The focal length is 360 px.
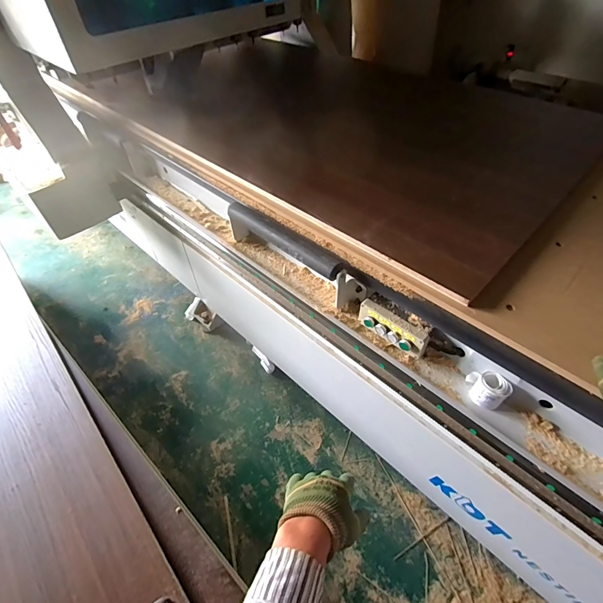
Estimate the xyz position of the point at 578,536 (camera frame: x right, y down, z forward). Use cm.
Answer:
(60.2, 51.2, 77.7)

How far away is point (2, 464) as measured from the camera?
3.329 feet

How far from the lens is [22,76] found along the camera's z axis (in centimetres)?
141.8

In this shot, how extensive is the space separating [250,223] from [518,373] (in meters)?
0.742

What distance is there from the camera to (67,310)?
2.100m

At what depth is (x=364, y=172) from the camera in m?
1.121

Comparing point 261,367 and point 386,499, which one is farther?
point 261,367

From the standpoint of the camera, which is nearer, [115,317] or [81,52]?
[81,52]

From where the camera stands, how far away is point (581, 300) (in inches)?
29.63

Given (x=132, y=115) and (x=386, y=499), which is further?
(x=132, y=115)

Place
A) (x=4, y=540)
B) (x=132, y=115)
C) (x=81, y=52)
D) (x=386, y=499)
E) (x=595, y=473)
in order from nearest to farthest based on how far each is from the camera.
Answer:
1. (x=595, y=473)
2. (x=4, y=540)
3. (x=81, y=52)
4. (x=386, y=499)
5. (x=132, y=115)

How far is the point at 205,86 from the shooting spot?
165.9 cm

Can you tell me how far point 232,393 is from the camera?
1.677 m

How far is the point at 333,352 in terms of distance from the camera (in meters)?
1.120

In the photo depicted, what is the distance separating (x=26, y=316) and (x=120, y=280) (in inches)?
36.12

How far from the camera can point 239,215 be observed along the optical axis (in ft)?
3.391

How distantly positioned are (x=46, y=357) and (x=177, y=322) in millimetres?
778

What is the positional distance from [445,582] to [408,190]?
127.9 cm

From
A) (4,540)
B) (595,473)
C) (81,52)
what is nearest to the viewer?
(595,473)

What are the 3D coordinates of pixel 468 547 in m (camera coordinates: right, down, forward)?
(0.578, 0.854, 1.239)

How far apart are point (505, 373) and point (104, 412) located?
45.49 inches

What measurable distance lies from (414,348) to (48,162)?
5.616 feet

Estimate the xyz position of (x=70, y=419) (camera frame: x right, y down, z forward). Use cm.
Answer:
(-70.8, 36.2, 109.6)
